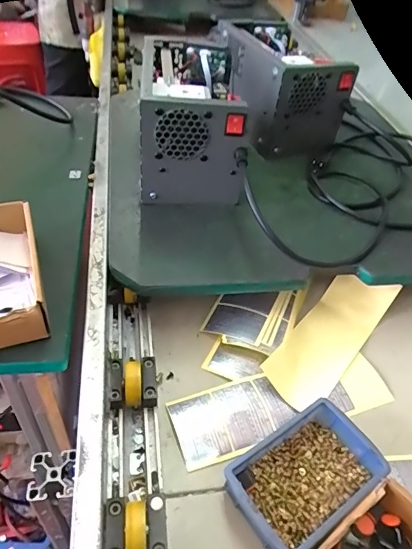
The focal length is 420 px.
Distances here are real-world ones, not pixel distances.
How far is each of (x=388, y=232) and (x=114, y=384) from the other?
446 millimetres

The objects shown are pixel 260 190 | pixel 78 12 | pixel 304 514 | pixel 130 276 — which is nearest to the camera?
pixel 304 514

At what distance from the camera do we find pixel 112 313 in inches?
21.14

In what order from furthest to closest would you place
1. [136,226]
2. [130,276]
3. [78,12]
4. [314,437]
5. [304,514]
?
[78,12] → [136,226] → [130,276] → [314,437] → [304,514]

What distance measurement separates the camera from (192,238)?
0.578 m

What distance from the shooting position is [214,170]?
59.6 centimetres

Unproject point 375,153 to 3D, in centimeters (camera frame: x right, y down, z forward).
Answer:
(33.0, -23.5, 81.5)

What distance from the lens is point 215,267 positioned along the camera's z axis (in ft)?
1.745

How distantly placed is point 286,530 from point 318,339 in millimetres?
265

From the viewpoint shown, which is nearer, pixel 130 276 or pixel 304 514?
pixel 304 514

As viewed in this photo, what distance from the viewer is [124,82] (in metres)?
1.092

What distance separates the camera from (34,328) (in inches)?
16.80

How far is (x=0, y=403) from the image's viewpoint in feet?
1.998

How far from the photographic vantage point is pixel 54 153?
73.3cm

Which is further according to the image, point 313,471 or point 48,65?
point 48,65

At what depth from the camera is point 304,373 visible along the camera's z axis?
0.542 meters

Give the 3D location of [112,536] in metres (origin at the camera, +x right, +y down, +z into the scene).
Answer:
(-0.077, 0.217, 0.346)

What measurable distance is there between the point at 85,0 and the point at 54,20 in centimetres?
20.9

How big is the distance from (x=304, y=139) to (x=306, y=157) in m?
0.046

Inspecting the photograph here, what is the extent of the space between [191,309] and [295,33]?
4.095 ft

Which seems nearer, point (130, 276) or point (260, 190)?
point (130, 276)

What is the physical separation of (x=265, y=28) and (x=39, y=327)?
2.368 feet

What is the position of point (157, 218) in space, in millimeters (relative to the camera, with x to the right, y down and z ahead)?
(-71, -82, 616)
